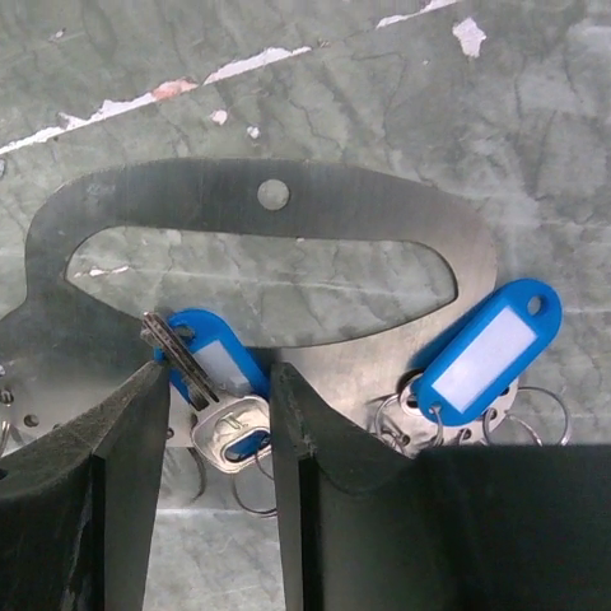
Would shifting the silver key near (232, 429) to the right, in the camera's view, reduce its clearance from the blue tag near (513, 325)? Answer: yes
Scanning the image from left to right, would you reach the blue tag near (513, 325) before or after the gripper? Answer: after
